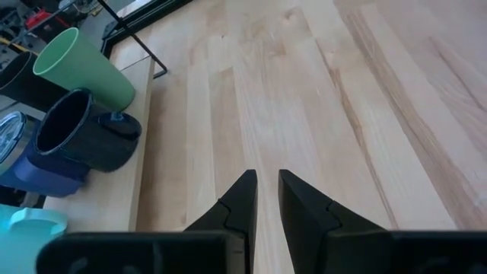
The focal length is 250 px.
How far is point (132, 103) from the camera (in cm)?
42.5
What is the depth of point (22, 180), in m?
0.306
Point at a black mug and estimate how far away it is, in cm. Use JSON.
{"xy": [88, 134], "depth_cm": 30.5}
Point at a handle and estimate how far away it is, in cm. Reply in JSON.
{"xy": [119, 122], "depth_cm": 31.6}
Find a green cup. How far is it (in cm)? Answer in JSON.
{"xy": [71, 65], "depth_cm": 33.0}
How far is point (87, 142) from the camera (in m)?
0.308
